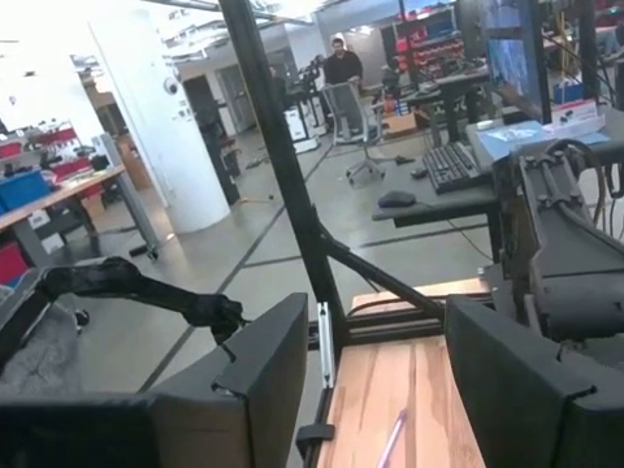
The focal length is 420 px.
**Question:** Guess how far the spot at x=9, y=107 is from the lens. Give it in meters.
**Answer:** 4.422 meters

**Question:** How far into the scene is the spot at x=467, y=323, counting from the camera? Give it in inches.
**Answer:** 3.5 inches

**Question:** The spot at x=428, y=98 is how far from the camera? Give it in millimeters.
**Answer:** 3414 millimeters

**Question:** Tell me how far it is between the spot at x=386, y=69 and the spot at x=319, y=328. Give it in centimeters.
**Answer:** 439.6 centimeters

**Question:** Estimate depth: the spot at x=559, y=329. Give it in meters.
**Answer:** 0.246 meters

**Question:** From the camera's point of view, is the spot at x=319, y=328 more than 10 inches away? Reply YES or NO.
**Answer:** YES

